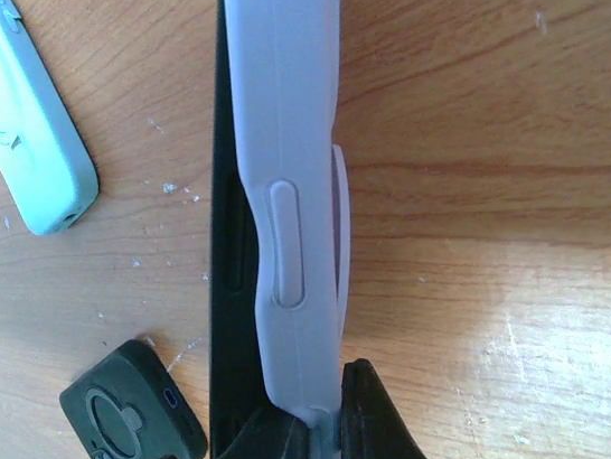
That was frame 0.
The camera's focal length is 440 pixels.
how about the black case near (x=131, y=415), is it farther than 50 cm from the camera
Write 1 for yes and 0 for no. 0
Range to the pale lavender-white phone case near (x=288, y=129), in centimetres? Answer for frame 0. 5.3 cm
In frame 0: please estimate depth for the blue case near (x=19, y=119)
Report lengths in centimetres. 21.8 cm
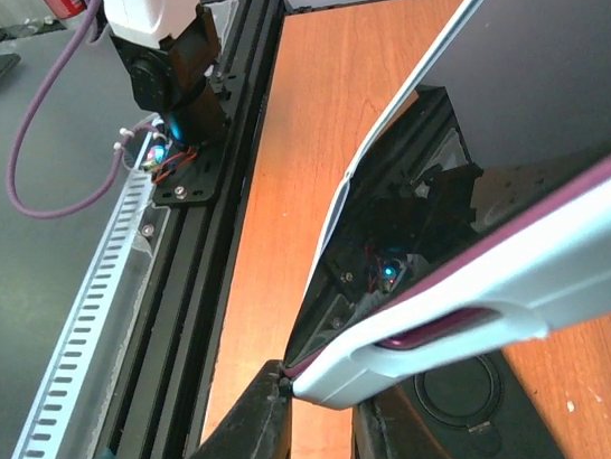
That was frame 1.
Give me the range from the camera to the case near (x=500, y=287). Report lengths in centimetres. 4.1 cm
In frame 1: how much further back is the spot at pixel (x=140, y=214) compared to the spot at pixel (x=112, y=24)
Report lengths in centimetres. 10.0 cm
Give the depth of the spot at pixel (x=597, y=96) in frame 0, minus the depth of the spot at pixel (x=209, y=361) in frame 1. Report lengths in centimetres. -27.3 cm
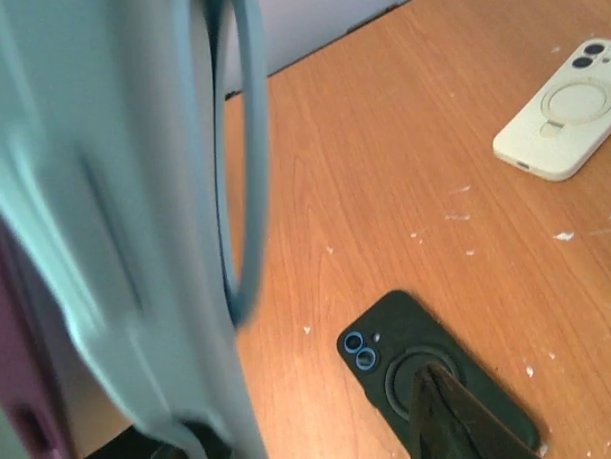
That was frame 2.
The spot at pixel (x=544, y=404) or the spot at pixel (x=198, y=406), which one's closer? the spot at pixel (x=198, y=406)
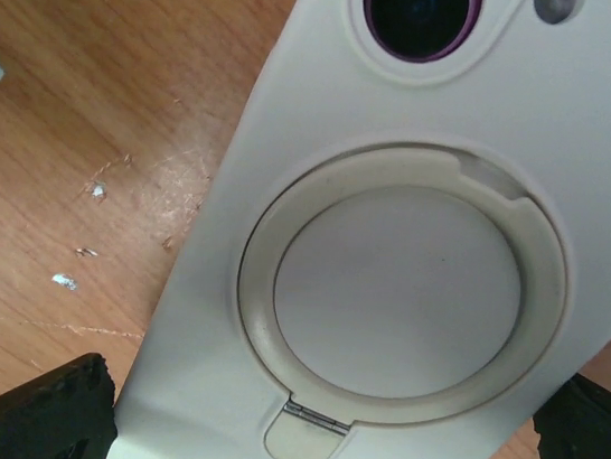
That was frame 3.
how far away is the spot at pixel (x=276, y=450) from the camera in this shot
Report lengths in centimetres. 9.2 cm
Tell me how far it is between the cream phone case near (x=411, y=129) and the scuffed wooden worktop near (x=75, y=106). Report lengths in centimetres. 6.9 cm
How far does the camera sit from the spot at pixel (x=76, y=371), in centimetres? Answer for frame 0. 31.9 cm
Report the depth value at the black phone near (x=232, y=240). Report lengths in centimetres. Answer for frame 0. 6.7 cm
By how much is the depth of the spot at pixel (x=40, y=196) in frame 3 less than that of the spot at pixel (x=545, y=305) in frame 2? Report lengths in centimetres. 20.9 cm
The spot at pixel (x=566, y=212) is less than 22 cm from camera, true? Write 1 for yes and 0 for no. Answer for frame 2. 0
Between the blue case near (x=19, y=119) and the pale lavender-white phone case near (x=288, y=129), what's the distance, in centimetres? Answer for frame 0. 21.9 cm
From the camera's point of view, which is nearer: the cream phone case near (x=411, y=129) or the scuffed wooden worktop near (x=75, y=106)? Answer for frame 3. the cream phone case
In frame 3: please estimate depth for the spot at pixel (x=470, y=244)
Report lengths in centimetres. 7.2 cm
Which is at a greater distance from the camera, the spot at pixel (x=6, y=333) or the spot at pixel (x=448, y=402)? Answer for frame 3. the spot at pixel (x=6, y=333)
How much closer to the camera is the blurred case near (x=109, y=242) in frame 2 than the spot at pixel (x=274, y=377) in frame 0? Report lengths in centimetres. 2.0 cm
